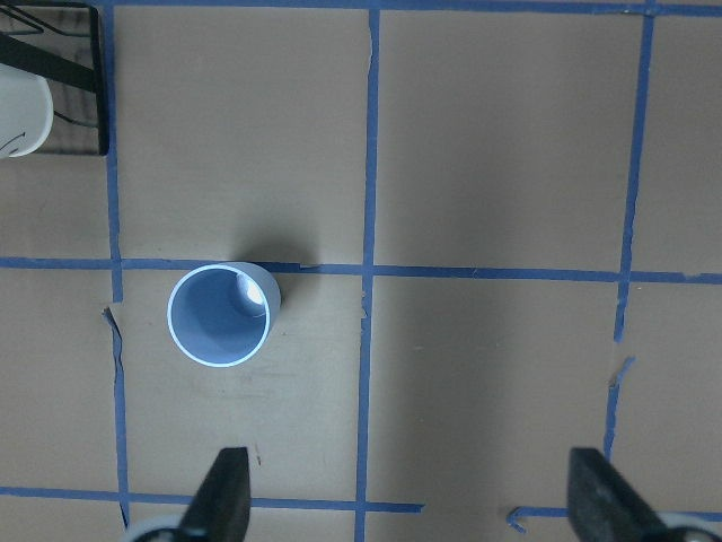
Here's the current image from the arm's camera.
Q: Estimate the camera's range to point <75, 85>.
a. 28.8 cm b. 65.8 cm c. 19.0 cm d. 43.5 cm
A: d
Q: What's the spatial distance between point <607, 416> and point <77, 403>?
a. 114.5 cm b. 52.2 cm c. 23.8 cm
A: b
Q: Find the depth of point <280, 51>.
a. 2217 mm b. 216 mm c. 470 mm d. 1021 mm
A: c
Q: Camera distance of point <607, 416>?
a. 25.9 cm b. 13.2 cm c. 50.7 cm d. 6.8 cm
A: c
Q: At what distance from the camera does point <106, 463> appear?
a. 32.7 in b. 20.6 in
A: b
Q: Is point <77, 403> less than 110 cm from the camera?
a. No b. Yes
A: b
